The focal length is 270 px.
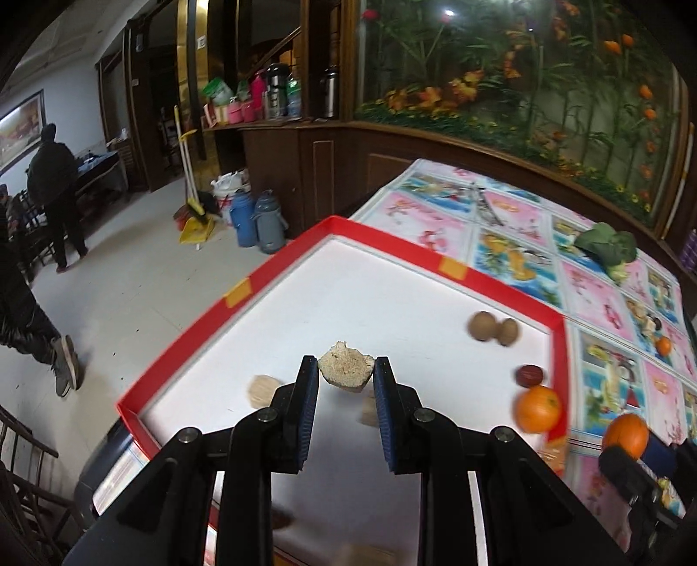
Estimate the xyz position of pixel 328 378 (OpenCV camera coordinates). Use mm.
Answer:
(-8, 38, 118)

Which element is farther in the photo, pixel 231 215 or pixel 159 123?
pixel 159 123

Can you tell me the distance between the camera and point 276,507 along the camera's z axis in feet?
0.350

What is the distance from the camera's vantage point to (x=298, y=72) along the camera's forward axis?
3.396 ft

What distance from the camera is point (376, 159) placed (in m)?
1.178

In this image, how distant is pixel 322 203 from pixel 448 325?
1.337 metres

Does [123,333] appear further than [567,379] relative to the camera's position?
Yes

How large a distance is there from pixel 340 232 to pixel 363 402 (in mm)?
172

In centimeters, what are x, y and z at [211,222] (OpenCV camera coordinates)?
(-95.5, -51.4, 169.4)

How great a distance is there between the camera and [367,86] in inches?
40.23

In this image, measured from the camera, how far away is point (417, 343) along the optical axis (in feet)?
0.622

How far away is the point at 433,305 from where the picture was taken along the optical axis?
219mm

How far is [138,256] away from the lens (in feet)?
4.984

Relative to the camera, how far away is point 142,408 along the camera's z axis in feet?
0.415

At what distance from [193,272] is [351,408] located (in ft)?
5.052

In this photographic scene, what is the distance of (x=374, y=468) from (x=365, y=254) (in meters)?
0.191

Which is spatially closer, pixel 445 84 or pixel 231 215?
pixel 445 84
